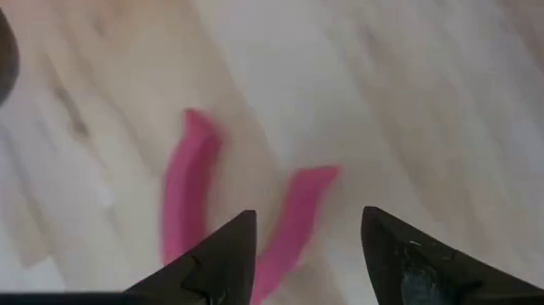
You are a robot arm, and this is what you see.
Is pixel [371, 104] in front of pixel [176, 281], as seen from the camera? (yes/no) no
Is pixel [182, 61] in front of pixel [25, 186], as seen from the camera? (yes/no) yes
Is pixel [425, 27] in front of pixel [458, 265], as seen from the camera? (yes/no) no
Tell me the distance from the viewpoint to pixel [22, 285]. 18.4 centimeters
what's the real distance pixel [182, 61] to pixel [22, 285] 15.4 centimeters
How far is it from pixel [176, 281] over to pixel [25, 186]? 16.5 centimeters
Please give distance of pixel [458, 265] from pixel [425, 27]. 8.9 centimeters
